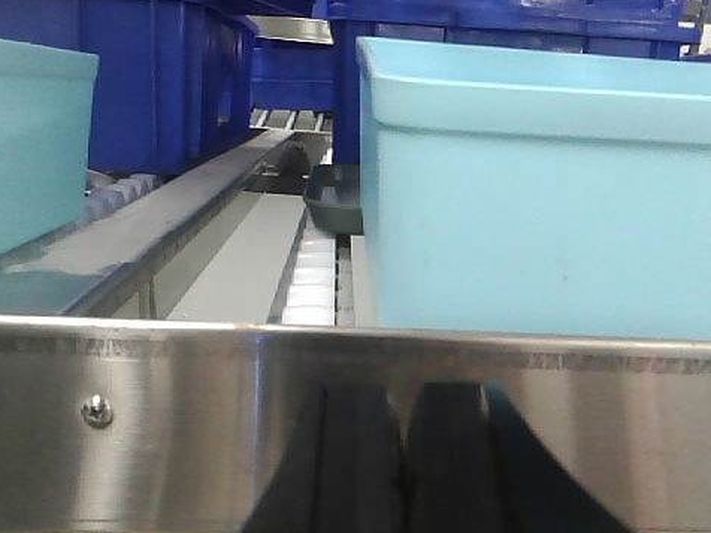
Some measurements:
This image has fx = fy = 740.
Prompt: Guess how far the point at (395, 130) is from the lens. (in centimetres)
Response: 25.6 cm

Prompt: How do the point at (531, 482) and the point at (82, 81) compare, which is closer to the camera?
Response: the point at (531, 482)

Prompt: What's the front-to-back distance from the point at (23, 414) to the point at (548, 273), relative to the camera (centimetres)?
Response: 3.9 cm

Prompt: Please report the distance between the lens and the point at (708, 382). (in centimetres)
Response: 25.1 cm

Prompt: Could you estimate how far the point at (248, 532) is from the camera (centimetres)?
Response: 8.0 cm

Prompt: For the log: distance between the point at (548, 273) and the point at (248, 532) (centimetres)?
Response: 21.5 cm

